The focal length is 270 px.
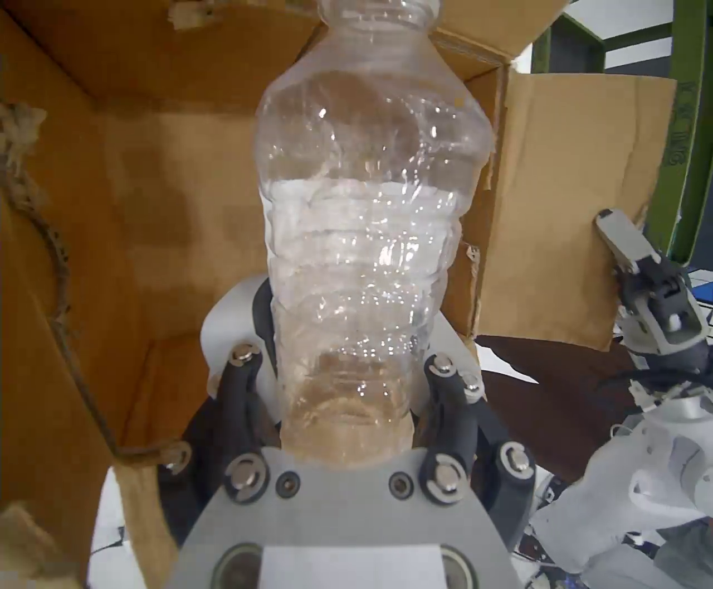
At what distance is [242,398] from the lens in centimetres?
7.7

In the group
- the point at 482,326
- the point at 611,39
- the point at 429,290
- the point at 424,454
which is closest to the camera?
the point at 424,454

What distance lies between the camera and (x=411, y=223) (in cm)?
7.8

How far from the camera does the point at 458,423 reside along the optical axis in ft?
0.24

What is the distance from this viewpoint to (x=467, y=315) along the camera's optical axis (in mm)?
257

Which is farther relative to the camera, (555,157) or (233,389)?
(555,157)

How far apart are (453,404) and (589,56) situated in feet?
4.21

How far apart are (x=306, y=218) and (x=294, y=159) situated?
0.02 meters

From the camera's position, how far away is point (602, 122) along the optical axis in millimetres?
190

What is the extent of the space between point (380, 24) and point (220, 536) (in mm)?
133

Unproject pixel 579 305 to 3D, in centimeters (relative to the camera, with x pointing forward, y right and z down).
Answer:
(23.5, 21.4, 0.8)

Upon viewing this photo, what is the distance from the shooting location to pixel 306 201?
0.252ft

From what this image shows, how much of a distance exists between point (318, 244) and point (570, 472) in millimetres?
758

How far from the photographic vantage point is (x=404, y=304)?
0.281ft

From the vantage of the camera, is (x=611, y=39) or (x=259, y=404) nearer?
(x=259, y=404)

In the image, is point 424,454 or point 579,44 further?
point 579,44

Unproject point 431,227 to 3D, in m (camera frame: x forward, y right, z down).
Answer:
(0.080, 0.026, -0.021)

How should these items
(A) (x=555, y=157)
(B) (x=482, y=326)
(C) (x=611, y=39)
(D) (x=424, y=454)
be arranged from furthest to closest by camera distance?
(C) (x=611, y=39)
(B) (x=482, y=326)
(A) (x=555, y=157)
(D) (x=424, y=454)

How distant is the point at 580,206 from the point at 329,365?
25.8cm

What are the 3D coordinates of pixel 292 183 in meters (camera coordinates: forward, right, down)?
(0.076, -0.016, -0.033)

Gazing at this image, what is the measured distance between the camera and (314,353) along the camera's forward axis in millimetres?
88

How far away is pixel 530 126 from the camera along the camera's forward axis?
0.665ft

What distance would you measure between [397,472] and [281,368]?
0.05 meters
